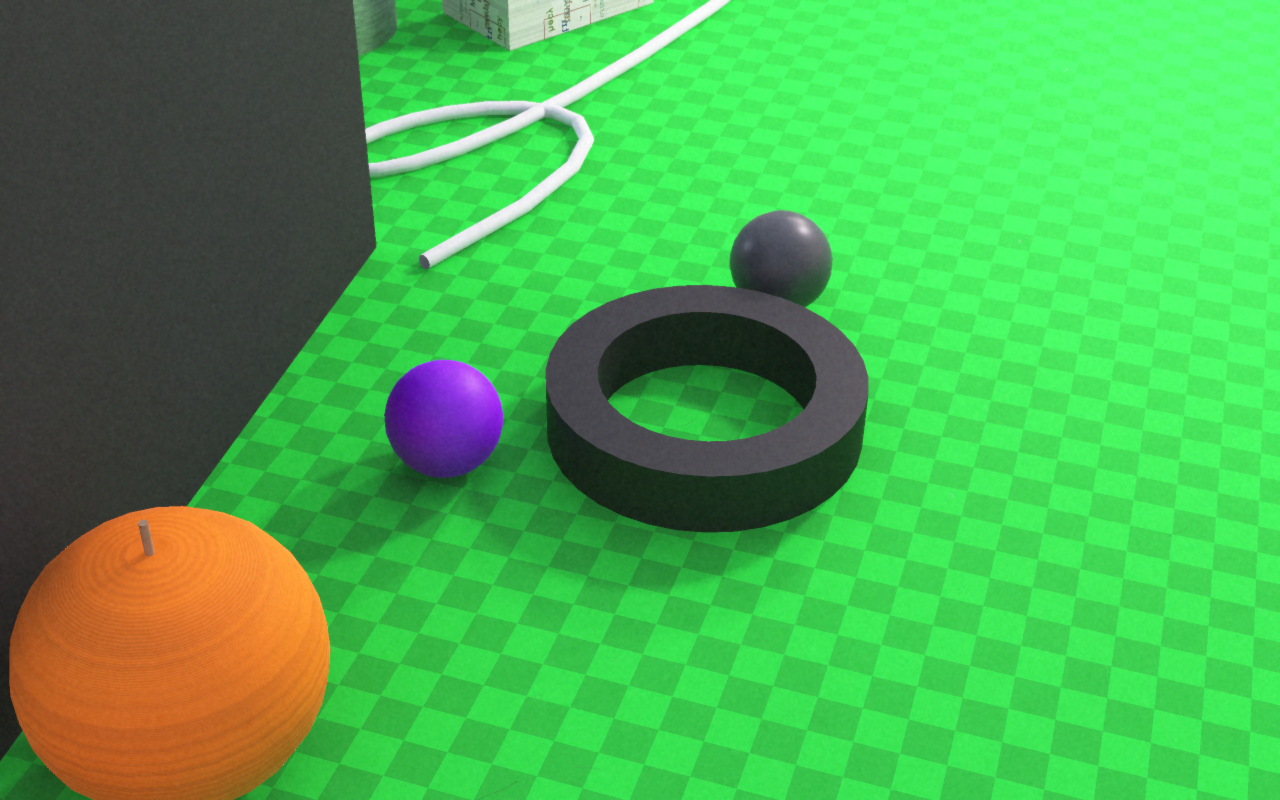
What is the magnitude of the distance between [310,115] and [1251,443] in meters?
0.356

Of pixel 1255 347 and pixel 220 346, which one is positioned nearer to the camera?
pixel 220 346

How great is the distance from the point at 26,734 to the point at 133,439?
112 millimetres

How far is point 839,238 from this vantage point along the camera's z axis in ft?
2.274

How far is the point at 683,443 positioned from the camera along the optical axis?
543mm

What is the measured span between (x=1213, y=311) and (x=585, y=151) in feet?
0.906

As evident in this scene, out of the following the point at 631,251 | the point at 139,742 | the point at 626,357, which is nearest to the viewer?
the point at 139,742

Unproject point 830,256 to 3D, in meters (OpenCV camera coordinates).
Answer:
(0.073, -0.055, 0.633)

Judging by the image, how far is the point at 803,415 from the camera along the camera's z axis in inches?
21.90

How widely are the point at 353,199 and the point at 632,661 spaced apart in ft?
0.804

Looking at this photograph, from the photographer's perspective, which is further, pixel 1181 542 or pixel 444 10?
pixel 444 10

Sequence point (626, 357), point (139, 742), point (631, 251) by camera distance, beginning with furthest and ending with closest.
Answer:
point (631, 251), point (626, 357), point (139, 742)

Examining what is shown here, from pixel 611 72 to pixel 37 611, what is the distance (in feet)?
1.511

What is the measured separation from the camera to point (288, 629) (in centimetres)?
42.5

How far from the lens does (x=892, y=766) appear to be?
46.7 centimetres

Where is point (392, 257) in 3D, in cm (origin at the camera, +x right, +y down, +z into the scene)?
(-10.1, -5.8, 67.6)

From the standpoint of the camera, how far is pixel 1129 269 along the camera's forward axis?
677 mm

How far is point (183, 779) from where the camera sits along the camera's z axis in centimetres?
41.4

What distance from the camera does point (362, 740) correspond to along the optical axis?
0.472m

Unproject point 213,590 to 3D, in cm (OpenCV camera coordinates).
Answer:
(-10.7, 4.8, 41.6)

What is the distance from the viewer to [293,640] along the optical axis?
426 millimetres

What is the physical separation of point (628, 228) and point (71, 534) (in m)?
0.291

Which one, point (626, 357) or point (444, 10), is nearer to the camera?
point (626, 357)
